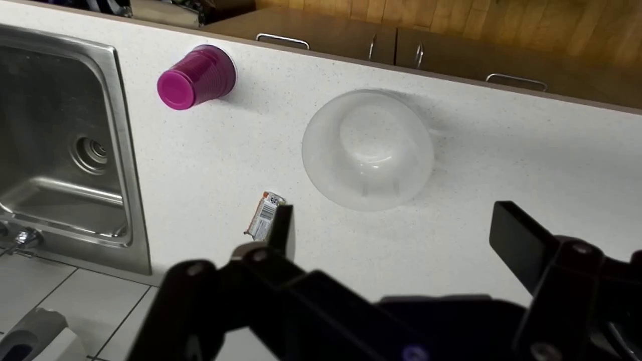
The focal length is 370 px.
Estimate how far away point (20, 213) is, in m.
0.914
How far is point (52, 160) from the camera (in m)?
0.956
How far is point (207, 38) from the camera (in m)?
0.597
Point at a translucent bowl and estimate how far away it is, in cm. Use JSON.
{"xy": [368, 154], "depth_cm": 64.6}
